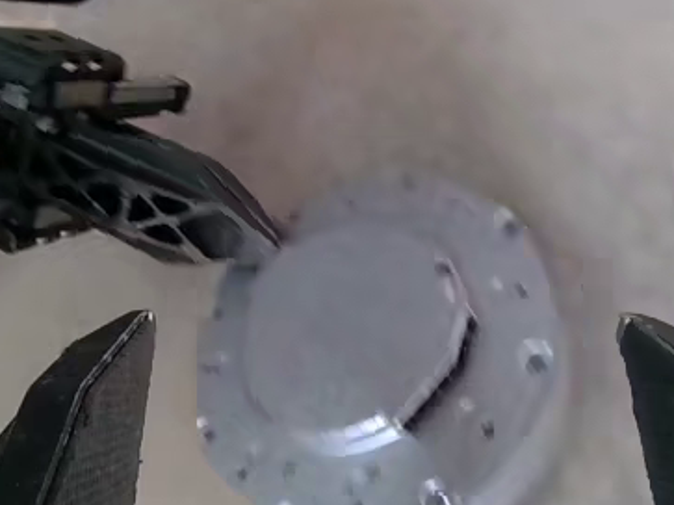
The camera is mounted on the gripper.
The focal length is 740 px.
From where this photo was taken, how far away is the round grey metal lid seen at column 362, row 342? (in centimetres) Round it. Write numbers in words.
Answer:
Seventeen centimetres
in the picture how much farther away the spot at pixel column 275, row 67 is than the spot at pixel column 528, row 54
(in centimetres) Round it. Write numbers in words.
Answer:
Five centimetres
Depth estimate for the spot at pixel column 652, row 433, please. (in centimetres) Round it. Write numbers in words.
Answer:
Ten centimetres
Distance of the spot at pixel column 654, row 383 from the lens? (in centimetres) Round it. Write numbers in words.
Answer:
Nine centimetres
Depth of the spot at pixel column 582, row 286 from the viewer? (in centimetres) Round it. Write numbers in words.
Answer:
Twenty centimetres
